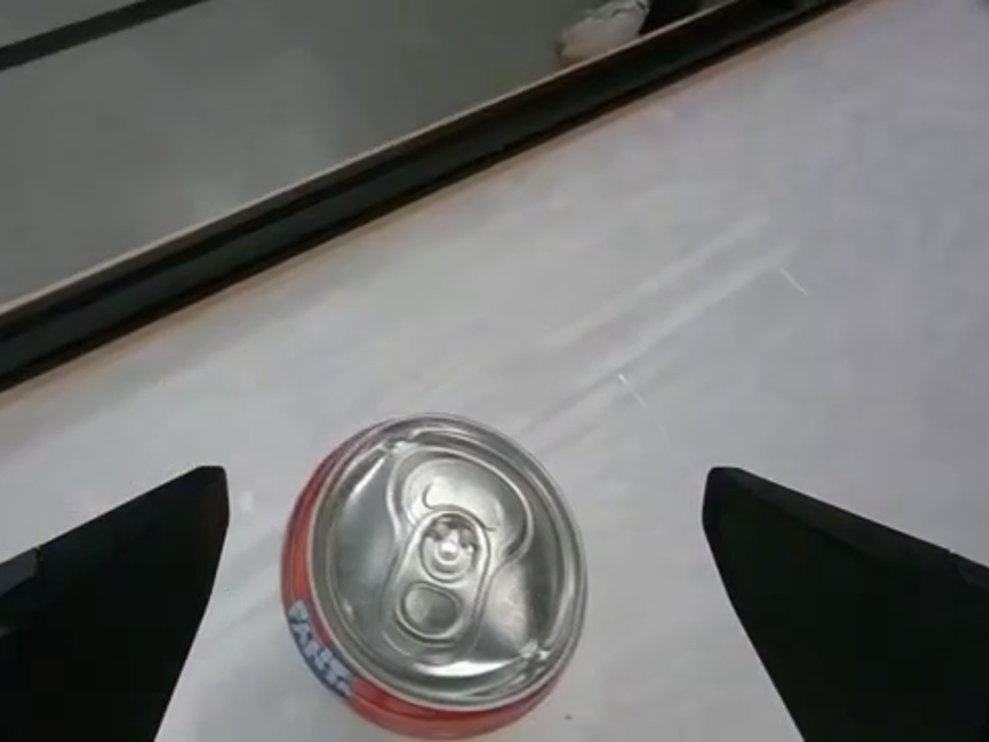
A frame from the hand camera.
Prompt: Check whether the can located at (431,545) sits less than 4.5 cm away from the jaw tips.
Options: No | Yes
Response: Yes

